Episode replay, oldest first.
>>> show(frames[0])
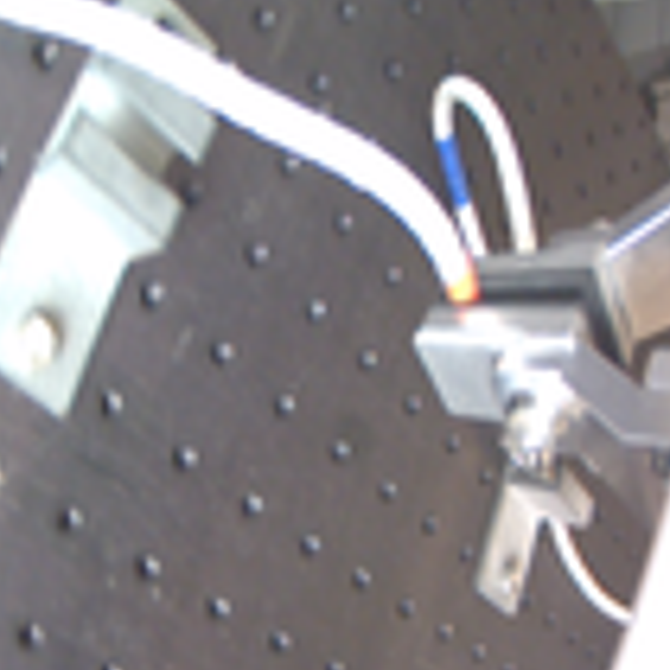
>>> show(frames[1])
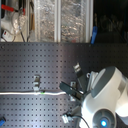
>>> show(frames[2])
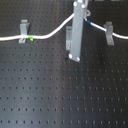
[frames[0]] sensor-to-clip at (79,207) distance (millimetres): 157
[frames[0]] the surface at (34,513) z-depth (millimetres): 154
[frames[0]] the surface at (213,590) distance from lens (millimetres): 187
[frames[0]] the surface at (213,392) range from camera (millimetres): 188
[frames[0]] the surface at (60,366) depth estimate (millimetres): 157
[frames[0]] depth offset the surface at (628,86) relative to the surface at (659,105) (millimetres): -915
